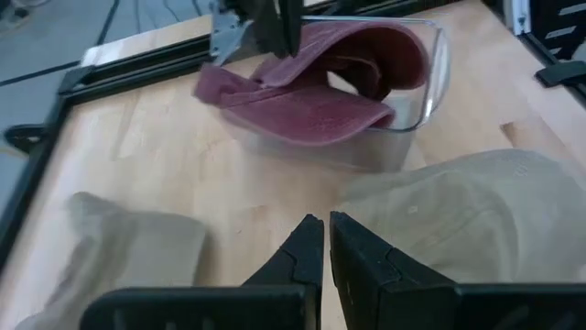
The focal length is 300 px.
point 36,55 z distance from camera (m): 2.598
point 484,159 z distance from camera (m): 0.297
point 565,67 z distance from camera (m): 0.357
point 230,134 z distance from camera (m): 0.421
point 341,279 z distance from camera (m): 0.088
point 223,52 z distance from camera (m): 0.490
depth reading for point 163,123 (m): 0.465
